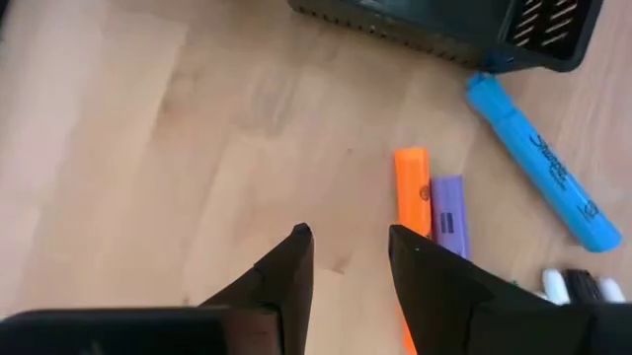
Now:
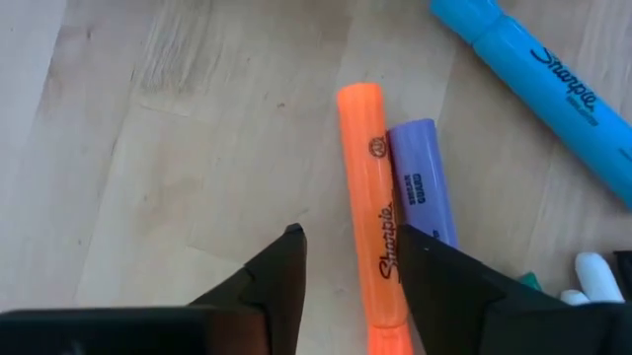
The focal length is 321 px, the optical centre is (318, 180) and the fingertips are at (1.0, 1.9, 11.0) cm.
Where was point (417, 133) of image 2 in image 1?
[451, 185]
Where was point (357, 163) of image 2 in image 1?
[410, 202]
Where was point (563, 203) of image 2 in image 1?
[539, 236]
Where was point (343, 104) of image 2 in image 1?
[399, 160]
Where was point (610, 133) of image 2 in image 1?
[573, 196]
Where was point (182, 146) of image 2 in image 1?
[270, 175]
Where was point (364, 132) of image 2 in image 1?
[416, 182]
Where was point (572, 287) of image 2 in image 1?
[539, 291]
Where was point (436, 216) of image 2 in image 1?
[460, 242]
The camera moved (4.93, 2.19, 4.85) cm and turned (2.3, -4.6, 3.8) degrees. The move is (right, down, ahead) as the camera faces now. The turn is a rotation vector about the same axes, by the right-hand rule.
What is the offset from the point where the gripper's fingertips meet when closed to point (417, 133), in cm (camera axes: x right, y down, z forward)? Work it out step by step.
In image 1: (451, 185)
Lens distortion: small
With the camera's turn undone = (451, 185) rotated by (-2.3, 4.6, -3.8) degrees = (483, 188)
Shift in x = 483 - 417 = 66 px
Pixels from centre = 483 - 318 = 165 px
Depth = (focal length × move right - pixels from centre × move ahead) / shift = (321 × 4.93 - 165 × 4.85) / 66 = (1582.53 - 800.25) / 66 = 782.28 / 66 = 11.9 cm
Right of the camera = (x - centre x) × depth / focal length = (417 - 318) × 11.9 / 321 = 3.7 cm
Down from the camera = (y - centre y) × depth / focal length = (133 - 180) × 11.9 / 321 = -1.7 cm
Offset = (right, down, depth) - fingertips = (3.7, -1.7, 11.9) - (1.0, 1.9, 11.0) = (2.7, -3.6, 0.9) cm
Between the fingers? no
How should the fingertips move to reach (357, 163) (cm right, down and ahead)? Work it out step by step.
In image 1: (410, 202)
Lens distortion: small
With the camera's turn undone = (410, 202) rotated by (-2.3, 4.6, -3.8) degrees = (441, 209)
Shift in x = 441 - 357 = 84 px
Pixels from centre = 441 - 318 = 123 px
Depth = (focal length × move right - pixels from centre × move ahead) / shift = (321 × 4.93 - 123 × 4.85) / 84 = (1582.53 - 596.55) / 84 = 985.98 / 84 = 11.7 cm
Right of the camera = (x - centre x) × depth / focal length = (357 - 318) × 11.7 / 321 = 1.4 cm
Down from the camera = (y - centre y) × depth / focal length = (163 - 180) × 11.7 / 321 = -0.6 cm
Offset = (right, down, depth) - fingertips = (1.4, -0.6, 11.7) - (1.0, 1.9, 11.0) = (0.4, -2.5, 0.7) cm
Between the fingers? no
